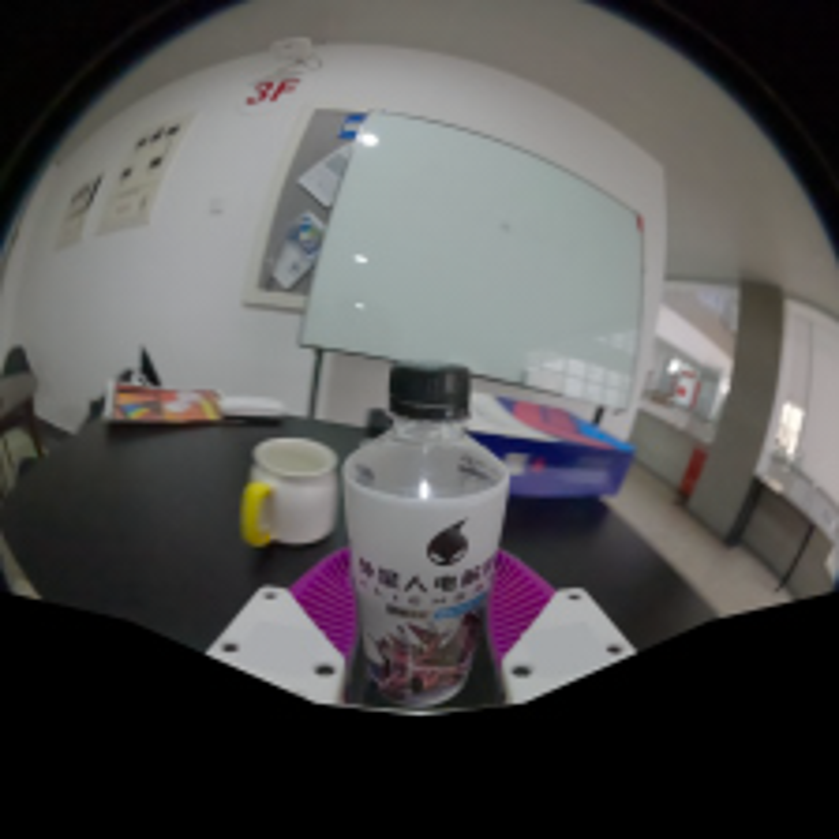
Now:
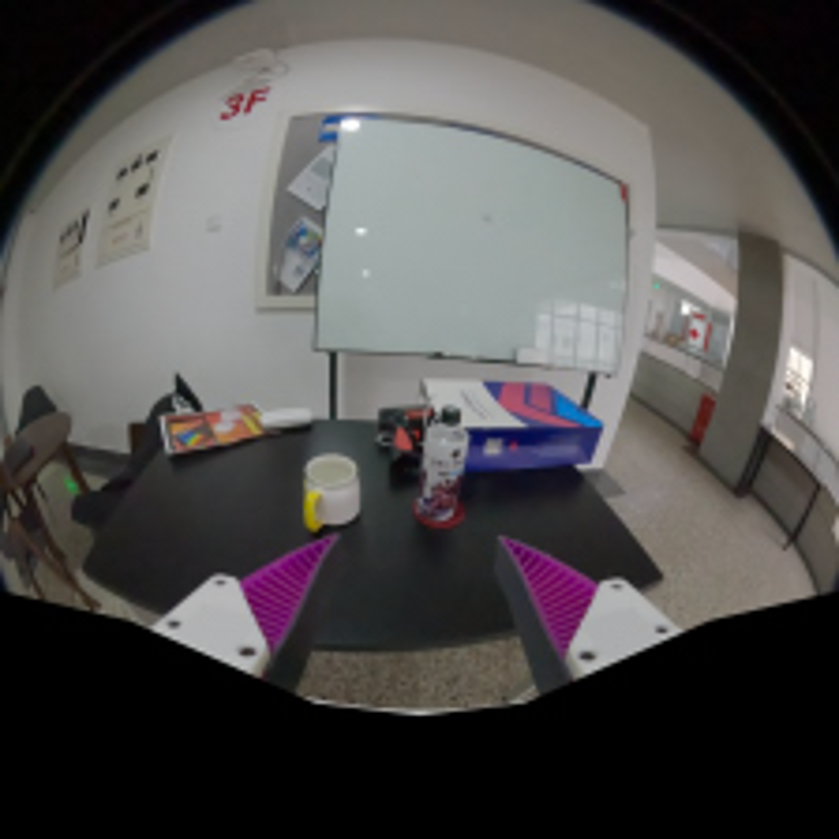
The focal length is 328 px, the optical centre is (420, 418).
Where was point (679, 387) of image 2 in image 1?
[668, 442]
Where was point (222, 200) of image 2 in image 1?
[231, 184]
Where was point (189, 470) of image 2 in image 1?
[126, 443]
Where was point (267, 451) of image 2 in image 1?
[223, 440]
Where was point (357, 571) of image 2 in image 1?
hidden
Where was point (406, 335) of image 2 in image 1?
[405, 341]
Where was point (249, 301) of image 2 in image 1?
[237, 293]
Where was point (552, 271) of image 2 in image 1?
[568, 293]
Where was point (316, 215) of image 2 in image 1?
[322, 211]
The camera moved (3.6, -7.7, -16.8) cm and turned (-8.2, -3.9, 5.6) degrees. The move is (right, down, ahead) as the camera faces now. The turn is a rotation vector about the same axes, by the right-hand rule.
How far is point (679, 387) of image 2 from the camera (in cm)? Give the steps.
Same point in image 1: (668, 442)
Lens distortion: too large to triangulate
Depth ≈ 333.9 cm
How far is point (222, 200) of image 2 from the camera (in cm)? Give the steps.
Same point in image 1: (231, 184)
Lens distortion: too large to triangulate
Depth ≈ 105.2 cm
